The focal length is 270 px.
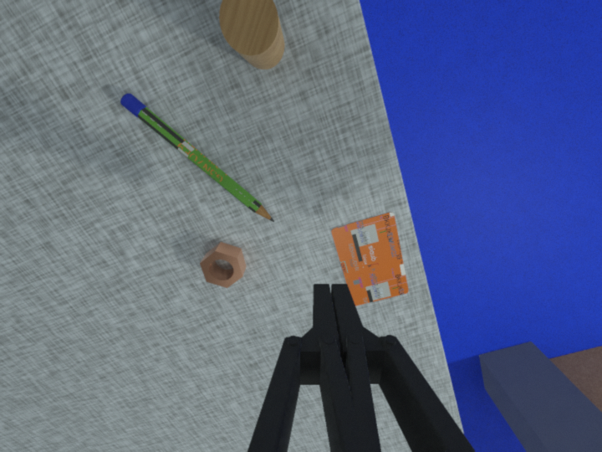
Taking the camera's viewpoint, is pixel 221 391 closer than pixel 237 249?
No

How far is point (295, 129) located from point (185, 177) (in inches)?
3.70

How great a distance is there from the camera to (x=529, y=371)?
4.509ft

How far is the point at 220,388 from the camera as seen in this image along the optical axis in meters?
0.31

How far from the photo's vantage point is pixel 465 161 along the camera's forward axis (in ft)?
3.63

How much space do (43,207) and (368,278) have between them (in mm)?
283

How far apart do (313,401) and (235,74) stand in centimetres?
34.3

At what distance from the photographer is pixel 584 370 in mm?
1443

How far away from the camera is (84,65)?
0.595ft

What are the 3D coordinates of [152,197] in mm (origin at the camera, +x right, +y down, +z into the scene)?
(-120, -23, 218)

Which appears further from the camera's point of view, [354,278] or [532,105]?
[532,105]

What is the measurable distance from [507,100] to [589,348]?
5.034 feet

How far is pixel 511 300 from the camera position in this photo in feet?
4.56

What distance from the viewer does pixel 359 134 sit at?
0.653 ft

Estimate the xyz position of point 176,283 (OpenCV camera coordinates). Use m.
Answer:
(-0.117, 0.053, 0.251)

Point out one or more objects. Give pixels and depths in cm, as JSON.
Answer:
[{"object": "card", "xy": [371, 259], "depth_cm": 24.0}, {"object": "cylinder", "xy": [253, 31], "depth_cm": 13.0}, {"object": "nut", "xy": [217, 271], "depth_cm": 23.8}, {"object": "pencil", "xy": [192, 154], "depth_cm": 19.5}]

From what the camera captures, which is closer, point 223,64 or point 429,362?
point 223,64

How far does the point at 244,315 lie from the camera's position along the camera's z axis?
26.6 centimetres
